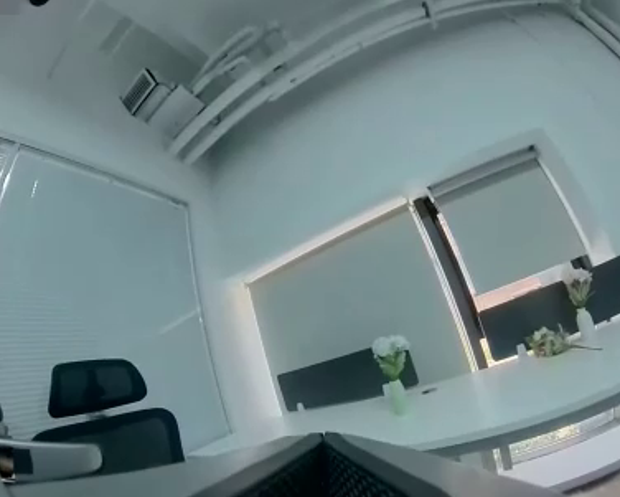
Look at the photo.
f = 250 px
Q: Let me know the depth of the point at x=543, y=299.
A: ~742 millimeters.
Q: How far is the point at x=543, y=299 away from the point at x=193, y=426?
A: ~1735 millimeters.
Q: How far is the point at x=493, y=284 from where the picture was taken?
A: ~1060 millimeters.
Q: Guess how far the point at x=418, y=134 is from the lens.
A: ~1324 millimeters.
